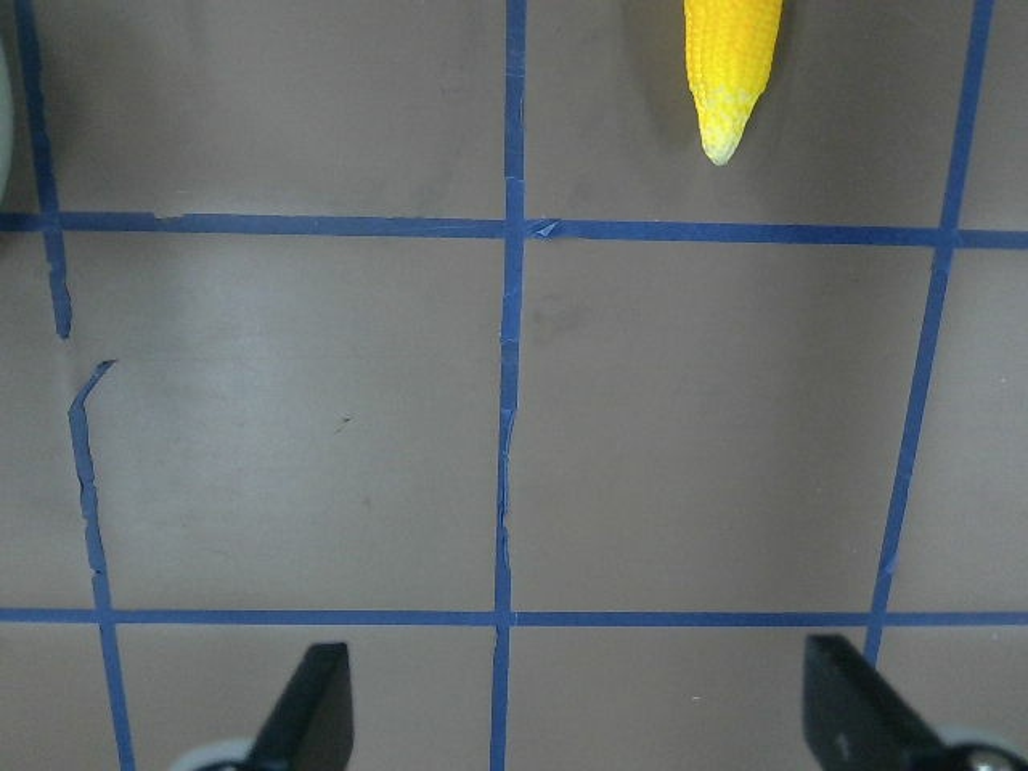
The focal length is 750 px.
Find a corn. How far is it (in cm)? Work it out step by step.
Position in the image: (730, 32)
Opposite edges: (689, 82), (766, 82)
Apparent size = 766 − 689 = 77 px
Real size ≈ 3.5 cm
Depth = focal length × real size ÷ apparent size = 750 × 3.5 ÷ 77 = 34.1 cm
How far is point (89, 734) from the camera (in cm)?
47.4
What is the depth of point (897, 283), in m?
0.41
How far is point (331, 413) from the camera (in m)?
0.42
